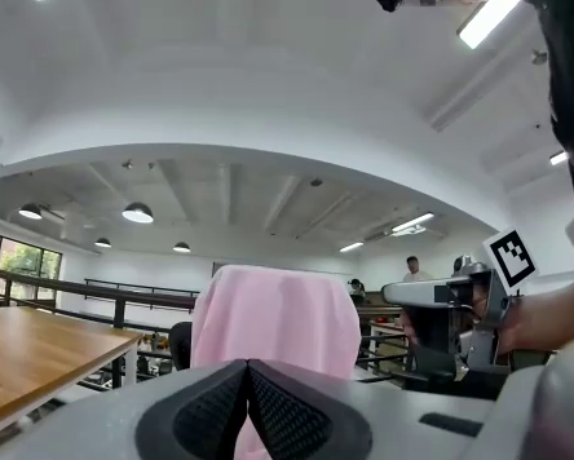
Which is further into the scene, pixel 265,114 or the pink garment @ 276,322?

Pixel 265,114

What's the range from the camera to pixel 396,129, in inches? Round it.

93 in

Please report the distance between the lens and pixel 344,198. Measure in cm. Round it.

542 cm

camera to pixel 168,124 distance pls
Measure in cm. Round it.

146 cm

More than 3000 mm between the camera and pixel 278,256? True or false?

True

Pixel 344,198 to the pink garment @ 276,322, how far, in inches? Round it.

213 in

